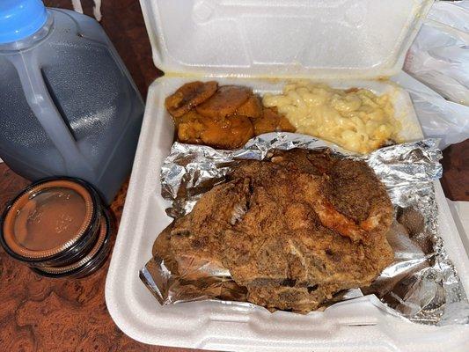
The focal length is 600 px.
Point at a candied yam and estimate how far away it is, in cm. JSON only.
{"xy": [215, 130], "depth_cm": 48.0}
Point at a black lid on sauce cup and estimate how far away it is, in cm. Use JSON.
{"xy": [88, 259], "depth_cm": 44.4}
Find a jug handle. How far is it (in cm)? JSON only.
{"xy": [49, 114], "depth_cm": 42.0}
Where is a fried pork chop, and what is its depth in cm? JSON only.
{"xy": [293, 229], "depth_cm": 40.5}
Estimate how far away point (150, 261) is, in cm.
41.8
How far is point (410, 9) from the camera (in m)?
0.455
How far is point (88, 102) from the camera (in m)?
0.456
